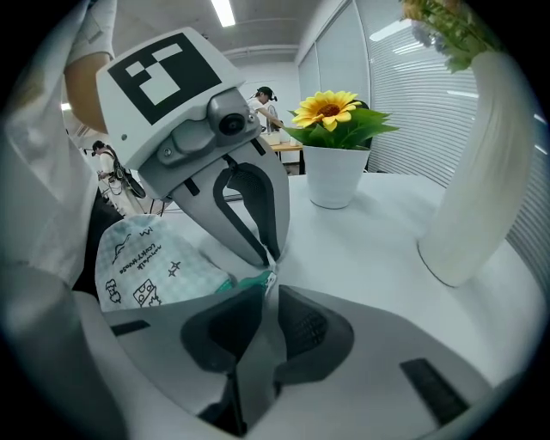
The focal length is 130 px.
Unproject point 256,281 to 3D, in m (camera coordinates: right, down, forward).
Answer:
(-0.015, 0.053, 0.107)

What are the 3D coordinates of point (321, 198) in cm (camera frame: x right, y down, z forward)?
(7.9, -3.7, 20.3)

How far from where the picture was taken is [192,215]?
0.102 m

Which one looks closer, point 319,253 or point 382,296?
point 382,296

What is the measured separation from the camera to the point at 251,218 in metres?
0.204

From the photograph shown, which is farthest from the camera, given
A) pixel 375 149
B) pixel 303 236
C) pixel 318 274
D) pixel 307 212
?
pixel 375 149

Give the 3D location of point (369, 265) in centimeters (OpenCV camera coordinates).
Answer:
(10.3, 4.9, 11.7)

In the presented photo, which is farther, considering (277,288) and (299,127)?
(299,127)

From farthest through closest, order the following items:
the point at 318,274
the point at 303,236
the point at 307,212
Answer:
the point at 307,212, the point at 303,236, the point at 318,274

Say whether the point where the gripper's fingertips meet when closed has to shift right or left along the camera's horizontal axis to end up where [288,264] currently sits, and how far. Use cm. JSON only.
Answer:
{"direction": "right", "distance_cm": 2.3}

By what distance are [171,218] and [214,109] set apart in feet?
0.792

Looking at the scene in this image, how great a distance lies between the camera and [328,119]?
123 mm

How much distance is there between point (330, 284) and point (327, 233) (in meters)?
0.072

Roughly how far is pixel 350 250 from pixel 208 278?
0.151m

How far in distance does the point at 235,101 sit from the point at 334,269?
17.1 centimetres

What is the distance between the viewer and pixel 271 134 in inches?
46.69

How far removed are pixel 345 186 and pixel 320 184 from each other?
0.038 m

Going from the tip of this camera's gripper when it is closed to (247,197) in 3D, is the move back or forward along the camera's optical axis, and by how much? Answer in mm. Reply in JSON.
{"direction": "forward", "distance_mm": 36}

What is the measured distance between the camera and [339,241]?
0.497ft

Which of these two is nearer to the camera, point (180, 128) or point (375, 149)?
point (180, 128)

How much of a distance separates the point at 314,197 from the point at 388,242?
0.438 feet

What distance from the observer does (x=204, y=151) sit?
0.093 meters

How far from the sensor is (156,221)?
125 mm

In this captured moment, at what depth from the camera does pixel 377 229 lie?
0.518 feet

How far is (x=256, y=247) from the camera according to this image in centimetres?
12.1

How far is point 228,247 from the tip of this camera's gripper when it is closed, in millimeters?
45

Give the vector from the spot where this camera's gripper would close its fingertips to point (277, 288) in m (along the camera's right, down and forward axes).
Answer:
(0.010, 0.010, 0.006)
